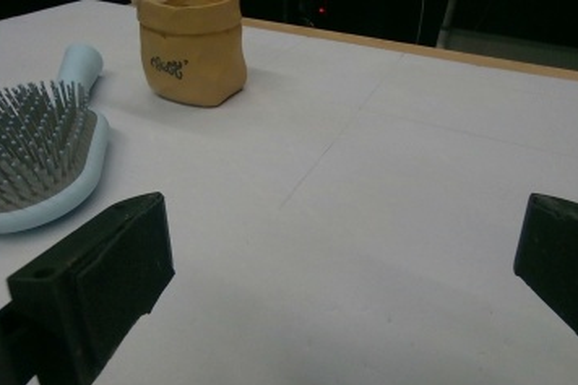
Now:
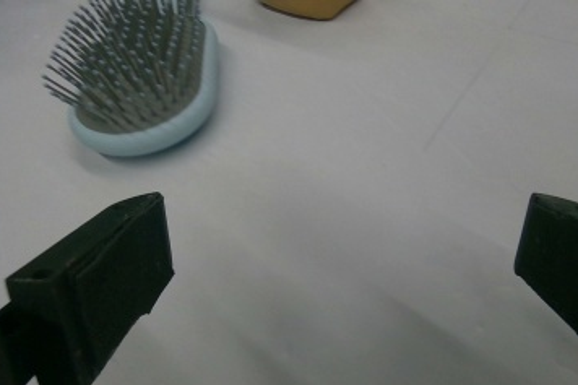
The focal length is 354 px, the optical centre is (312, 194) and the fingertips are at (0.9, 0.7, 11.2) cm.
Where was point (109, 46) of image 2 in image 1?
out of view
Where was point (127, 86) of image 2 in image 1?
[9, 171]
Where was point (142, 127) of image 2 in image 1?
[21, 206]
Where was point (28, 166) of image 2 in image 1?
out of view
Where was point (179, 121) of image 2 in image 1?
[60, 198]
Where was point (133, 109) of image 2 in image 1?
[13, 191]
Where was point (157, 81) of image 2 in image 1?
[39, 165]
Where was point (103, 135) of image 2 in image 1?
out of view
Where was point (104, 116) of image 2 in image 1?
out of view
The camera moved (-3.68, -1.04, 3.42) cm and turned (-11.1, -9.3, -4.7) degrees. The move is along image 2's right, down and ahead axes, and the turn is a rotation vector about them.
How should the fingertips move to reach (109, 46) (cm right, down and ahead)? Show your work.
In image 1: out of view, so can't triangulate
Estimated depth ≈ 16.9 cm
Right of the camera ≈ -9.8 cm
Down from the camera ≈ -7.2 cm
Offset = (right, down, depth) − fingertips = (-9.8, -7.2, 16.9) − (0.9, 0.7, 11.2) = (-10.7, -7.9, 5.7) cm
Would the fingertips close on that exact spot? no
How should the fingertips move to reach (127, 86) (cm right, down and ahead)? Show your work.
In image 1: (9, 171)
Lens distortion: small
Corrected for the turn = (9, 171) rotated by (11.1, 9.3, 4.7) degrees = (94, 86)
Shift in x = 94 − 127 = -33 px
Pixels from centre = 94 − 312 = -218 px
Depth = (focal length × move right − pixels from centre × move ahead) / shift = (354 × (-3.68) − (-218) × 3.42) / (-33) = (-1302.72 − (-745.56)) / (-33) = -557.16 / (-33) = 16.9 cm
Right of the camera = (x − centre x) × depth / focal length = (127 − 312) × 16.9 / 354 = -8.8 cm
Down from the camera = (y − centre y) × depth / focal length = (86 − 194) × 16.9 / 354 = -5.2 cm
Offset = (right, down, depth) − fingertips = (-8.8, -5.2, 16.9) − (0.9, 0.7, 11.2) = (-9.7, -5.9, 5.7) cm
Would the fingertips close on that exact spot? no
